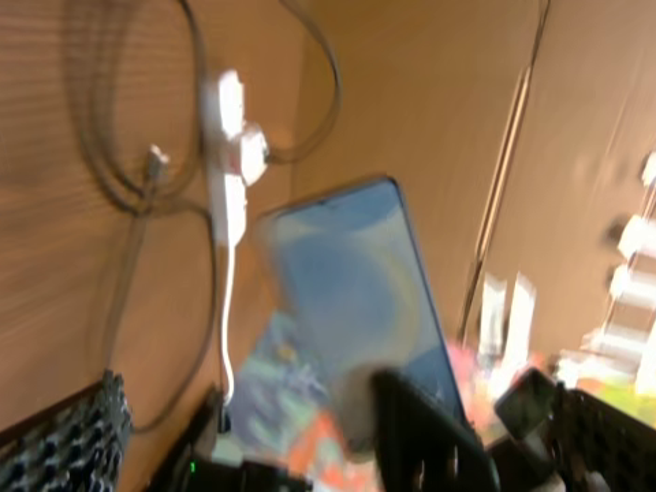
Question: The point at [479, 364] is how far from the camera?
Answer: ~1055 millimetres

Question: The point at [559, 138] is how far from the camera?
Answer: ~864 millimetres

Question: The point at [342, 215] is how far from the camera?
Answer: ~229 millimetres

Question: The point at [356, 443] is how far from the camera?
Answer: ~250 millimetres

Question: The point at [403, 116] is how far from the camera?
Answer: ~897 millimetres

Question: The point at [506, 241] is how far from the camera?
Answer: ~946 millimetres

